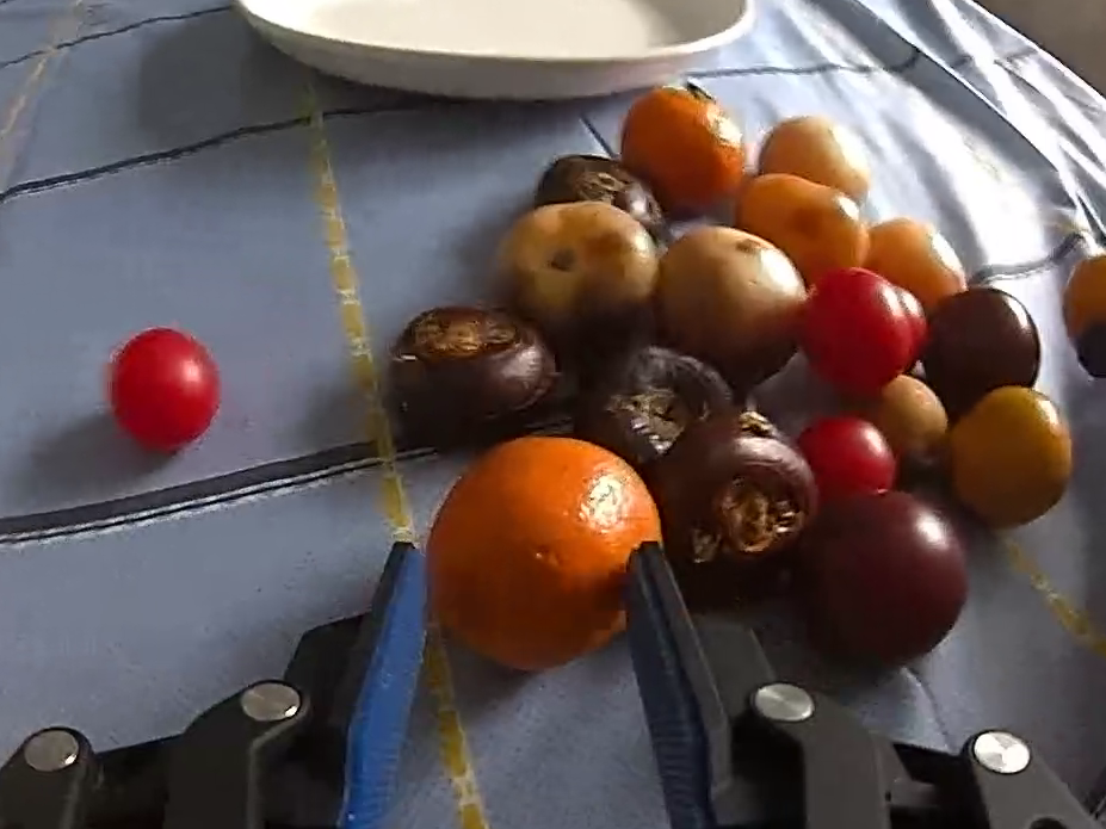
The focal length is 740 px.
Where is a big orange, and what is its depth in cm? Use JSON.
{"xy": [537, 533], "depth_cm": 12.4}
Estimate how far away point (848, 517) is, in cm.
14.0
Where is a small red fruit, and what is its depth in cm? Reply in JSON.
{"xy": [166, 388], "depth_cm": 16.5}
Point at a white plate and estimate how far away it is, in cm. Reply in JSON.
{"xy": [431, 0], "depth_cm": 36.0}
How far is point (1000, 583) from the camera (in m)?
0.16
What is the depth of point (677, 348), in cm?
18.3
